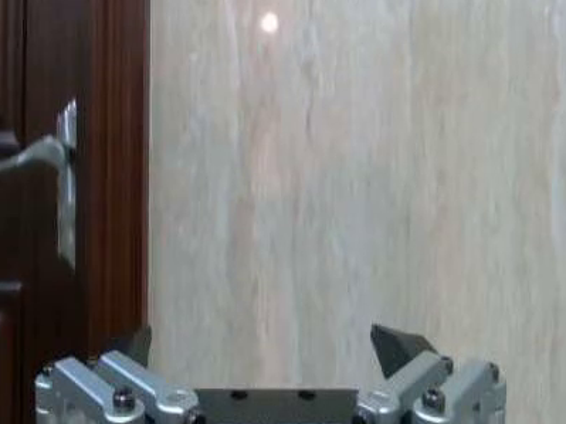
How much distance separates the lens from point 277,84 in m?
0.424

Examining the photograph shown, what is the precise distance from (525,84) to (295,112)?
20.1 centimetres

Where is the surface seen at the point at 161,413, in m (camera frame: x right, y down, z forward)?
(-0.033, 0.040, 0.122)

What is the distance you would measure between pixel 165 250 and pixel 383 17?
258 millimetres

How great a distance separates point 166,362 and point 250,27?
0.815 ft

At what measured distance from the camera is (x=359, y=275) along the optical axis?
42.3 cm

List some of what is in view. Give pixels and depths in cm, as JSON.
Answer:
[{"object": "door handle", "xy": [36, 159], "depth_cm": 48.4}]

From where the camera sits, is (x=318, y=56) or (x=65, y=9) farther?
(x=65, y=9)

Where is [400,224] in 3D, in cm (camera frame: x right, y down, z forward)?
(10.3, 0.8, 42.2)

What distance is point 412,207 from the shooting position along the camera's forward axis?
42.2 centimetres

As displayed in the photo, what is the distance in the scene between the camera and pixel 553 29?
1.378 ft

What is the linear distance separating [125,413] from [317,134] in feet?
1.066

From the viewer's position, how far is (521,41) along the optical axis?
420mm

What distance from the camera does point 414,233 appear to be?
42.2 centimetres

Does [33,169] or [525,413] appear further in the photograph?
[33,169]

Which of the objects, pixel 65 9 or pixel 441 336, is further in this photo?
pixel 65 9

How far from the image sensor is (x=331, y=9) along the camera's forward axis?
0.423 meters

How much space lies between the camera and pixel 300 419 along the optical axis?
0.132 meters
